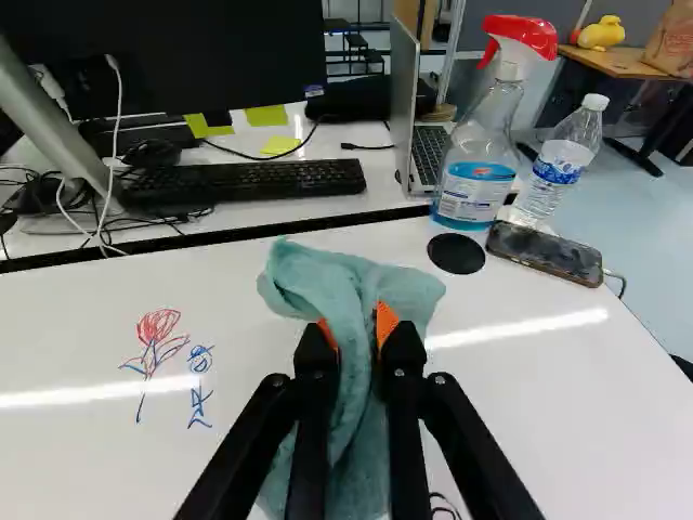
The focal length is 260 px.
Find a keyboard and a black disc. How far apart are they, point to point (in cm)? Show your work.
Keyboard: pixel (244, 182), depth ~ 48.4 cm
Black disc: pixel (456, 254), depth ~ 41.3 cm
Offset in the image plane ~ 39.5 cm
Depth offset = 48.4 - 41.3 = 7.1 cm
Straight-line distance = sqrt(offset in the image plane**2 + depth offset**2) = sqrt(39.5**2 + 7.1**2) = 40.1 cm
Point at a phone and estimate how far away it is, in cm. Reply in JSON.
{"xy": [545, 254], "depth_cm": 39.8}
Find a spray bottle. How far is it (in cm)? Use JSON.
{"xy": [476, 163], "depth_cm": 36.0}
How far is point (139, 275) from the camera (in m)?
0.389
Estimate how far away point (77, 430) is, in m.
0.259
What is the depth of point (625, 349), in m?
0.310
